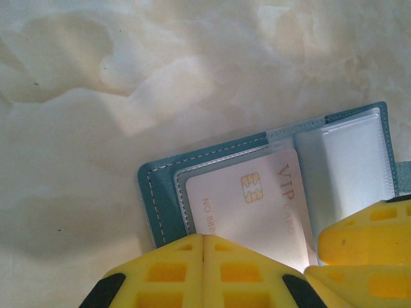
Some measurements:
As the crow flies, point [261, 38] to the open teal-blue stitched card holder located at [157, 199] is 9 cm.
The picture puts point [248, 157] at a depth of 11 cm.
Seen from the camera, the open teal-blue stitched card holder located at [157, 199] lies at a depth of 9 cm.
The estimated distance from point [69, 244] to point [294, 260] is 9 cm.
